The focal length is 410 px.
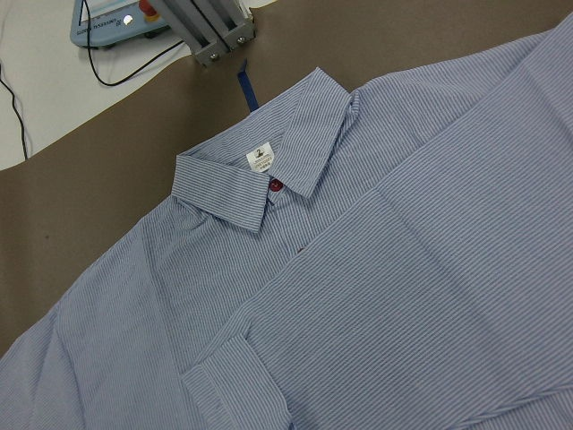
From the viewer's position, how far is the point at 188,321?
37.7 centimetres

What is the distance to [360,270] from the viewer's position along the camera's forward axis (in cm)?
32.9

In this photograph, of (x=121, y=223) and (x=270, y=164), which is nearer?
(x=270, y=164)

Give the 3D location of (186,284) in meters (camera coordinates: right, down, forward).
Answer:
(-0.094, 0.066, 0.387)

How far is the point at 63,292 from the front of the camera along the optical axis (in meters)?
0.44

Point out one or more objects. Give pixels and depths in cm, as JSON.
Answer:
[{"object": "aluminium post", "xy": [213, 35], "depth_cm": 40.8}]

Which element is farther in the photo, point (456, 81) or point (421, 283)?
point (456, 81)

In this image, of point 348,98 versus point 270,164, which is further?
point 270,164

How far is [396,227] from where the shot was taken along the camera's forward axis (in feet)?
1.07

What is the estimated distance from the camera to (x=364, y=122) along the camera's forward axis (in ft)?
1.20

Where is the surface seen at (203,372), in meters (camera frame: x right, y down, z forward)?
(-0.071, 0.134, 0.350)

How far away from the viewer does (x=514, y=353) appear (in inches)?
10.82

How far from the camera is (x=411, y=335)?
303mm

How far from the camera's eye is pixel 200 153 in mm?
419

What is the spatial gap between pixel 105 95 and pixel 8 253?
0.29 m

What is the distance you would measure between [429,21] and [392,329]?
26.8cm

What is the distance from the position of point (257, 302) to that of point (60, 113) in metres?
0.54

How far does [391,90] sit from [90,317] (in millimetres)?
361
